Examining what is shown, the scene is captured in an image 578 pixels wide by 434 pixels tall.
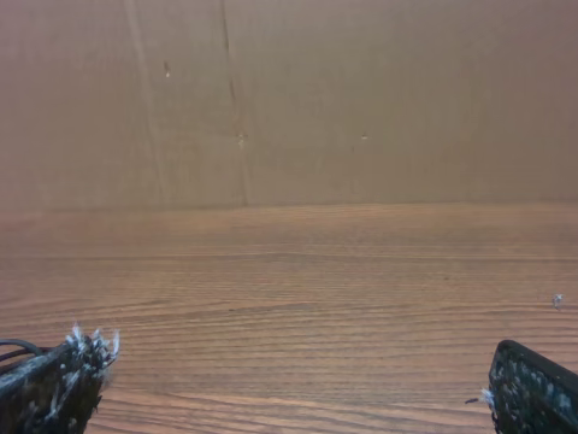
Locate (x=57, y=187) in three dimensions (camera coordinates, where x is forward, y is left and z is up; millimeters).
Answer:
(710, 414, 53)

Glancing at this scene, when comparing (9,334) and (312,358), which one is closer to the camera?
(312,358)

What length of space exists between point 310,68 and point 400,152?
184 mm

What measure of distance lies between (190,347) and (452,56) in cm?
49.0

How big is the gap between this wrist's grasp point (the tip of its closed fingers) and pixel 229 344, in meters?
0.293

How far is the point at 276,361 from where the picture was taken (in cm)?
34.4

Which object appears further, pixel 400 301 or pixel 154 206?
pixel 154 206

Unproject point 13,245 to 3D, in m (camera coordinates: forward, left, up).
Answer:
(0.611, 0.422, -0.044)

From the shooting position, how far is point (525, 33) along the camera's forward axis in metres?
0.497

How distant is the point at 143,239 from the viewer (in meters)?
0.586

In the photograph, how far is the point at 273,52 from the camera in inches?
21.97

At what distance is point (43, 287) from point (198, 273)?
19.1cm

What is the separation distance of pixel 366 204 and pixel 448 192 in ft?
0.421

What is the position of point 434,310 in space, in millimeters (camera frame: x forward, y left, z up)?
(383, -144, -93)

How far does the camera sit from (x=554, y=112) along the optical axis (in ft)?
1.745

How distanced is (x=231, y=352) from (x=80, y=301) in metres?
0.212

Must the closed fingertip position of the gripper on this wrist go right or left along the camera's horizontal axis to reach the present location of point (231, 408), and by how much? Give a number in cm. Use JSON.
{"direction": "left", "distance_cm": 4.7}

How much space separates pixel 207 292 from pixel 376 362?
207 mm

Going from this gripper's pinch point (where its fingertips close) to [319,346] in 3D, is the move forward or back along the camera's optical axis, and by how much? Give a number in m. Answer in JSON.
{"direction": "forward", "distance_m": 0.259}

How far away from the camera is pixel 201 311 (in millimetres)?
417

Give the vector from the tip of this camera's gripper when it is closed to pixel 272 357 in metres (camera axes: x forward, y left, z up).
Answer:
(0.254, 0.017, -0.091)

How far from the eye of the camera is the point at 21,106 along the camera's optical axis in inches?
25.74

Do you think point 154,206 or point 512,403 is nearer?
point 512,403

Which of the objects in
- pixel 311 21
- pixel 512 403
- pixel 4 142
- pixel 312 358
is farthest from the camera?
pixel 4 142

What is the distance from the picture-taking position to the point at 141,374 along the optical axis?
13.61 inches

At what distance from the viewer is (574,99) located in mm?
521

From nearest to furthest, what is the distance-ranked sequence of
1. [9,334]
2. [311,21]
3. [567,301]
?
[567,301] → [9,334] → [311,21]
